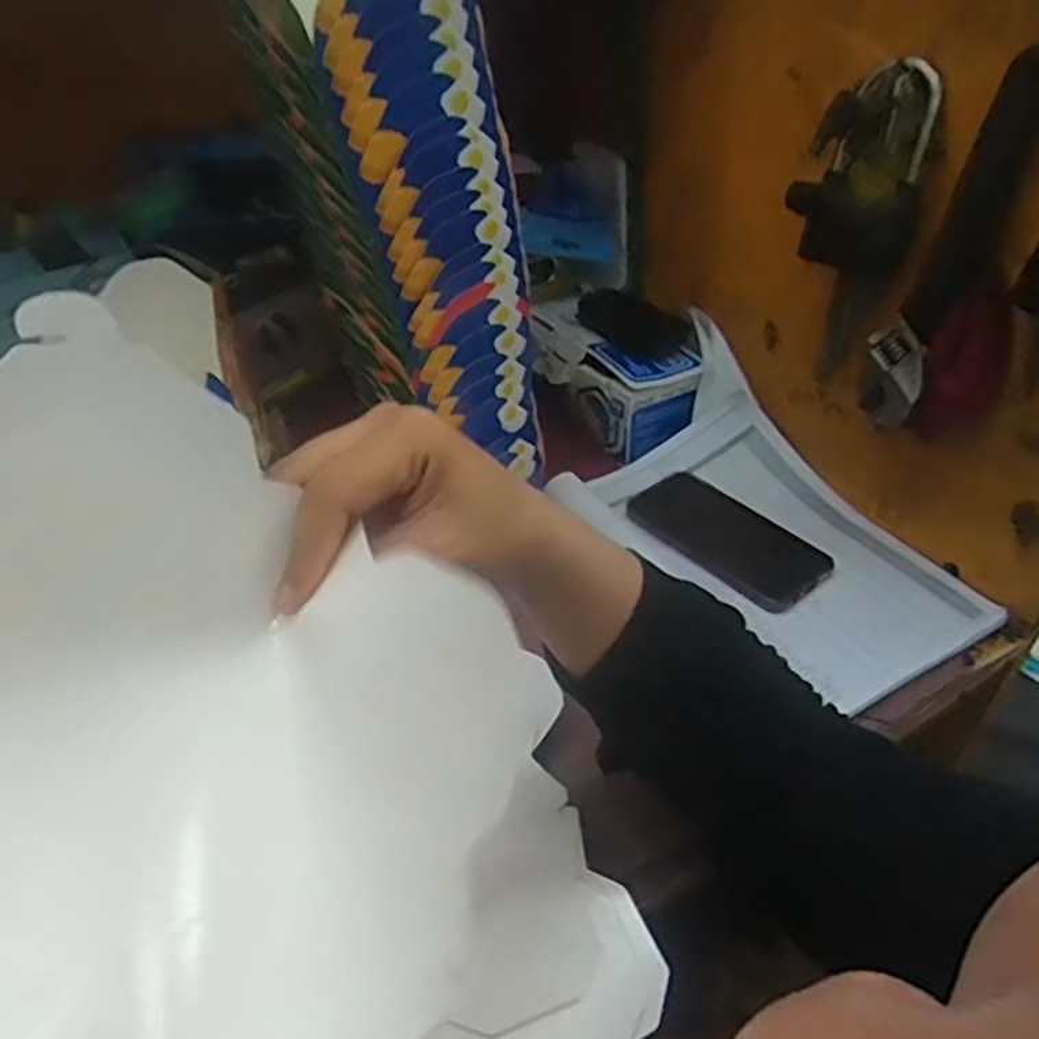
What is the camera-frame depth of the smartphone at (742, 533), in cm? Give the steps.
Edge pixels: (643, 490), (812, 592)
True span across the line of sight ≈ 16.1 cm
Span in the image = √((812 − 643)² + (592 − 490)²) = 197 px
Focal length ≈ 800 px
Distance from the camera = focal length × true span / span in the image = 800 × 16.1 / 197 = 65.4 cm
